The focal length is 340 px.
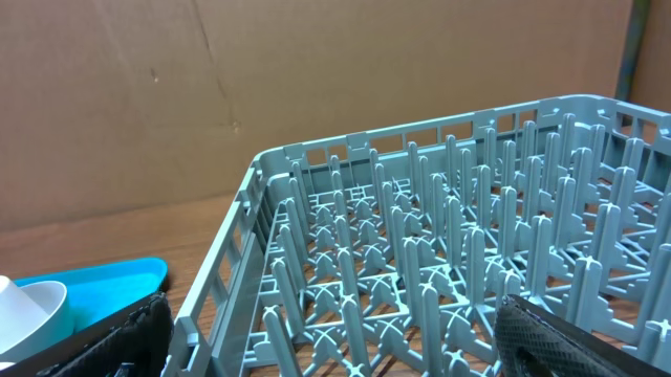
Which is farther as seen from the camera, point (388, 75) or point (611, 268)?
point (388, 75)

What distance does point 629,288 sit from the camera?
0.928 ft

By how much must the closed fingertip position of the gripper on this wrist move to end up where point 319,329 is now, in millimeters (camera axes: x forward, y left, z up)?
(184, 11, -82)

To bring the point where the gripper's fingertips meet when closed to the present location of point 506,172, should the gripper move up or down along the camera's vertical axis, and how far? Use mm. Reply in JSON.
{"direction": "up", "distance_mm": 55}

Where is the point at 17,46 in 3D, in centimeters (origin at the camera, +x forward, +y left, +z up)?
(52.4, 48.9, 21.8)

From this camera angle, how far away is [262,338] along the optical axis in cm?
30.1

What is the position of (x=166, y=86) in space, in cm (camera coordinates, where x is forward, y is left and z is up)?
(55.5, 27.3, 16.6)

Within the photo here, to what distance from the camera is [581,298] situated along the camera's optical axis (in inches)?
9.31

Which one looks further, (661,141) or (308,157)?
(308,157)

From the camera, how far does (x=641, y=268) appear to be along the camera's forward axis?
300 millimetres

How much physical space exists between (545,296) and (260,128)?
0.474 meters

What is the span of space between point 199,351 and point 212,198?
45.1 cm

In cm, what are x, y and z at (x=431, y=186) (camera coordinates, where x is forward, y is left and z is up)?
(43.9, -12.8, 0.0)

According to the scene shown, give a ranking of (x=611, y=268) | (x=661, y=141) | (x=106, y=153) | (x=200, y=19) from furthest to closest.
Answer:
(x=106, y=153)
(x=200, y=19)
(x=661, y=141)
(x=611, y=268)

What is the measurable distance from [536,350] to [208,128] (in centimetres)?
59.2

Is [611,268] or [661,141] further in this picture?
[661,141]

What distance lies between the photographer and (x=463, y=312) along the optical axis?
0.957 feet

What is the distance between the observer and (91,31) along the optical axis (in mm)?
516

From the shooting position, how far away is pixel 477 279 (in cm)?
28.4

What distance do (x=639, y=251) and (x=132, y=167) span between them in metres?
0.733

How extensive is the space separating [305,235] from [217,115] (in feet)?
0.904

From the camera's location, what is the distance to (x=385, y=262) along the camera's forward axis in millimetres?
376

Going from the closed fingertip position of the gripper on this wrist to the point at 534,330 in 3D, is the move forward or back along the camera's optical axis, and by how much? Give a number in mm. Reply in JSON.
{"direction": "back", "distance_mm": 18}

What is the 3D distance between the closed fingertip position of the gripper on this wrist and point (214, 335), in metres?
0.196

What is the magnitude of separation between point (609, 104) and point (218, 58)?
558mm

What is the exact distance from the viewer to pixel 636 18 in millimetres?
521

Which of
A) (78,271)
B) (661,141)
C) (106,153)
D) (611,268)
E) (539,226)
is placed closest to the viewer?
(539,226)
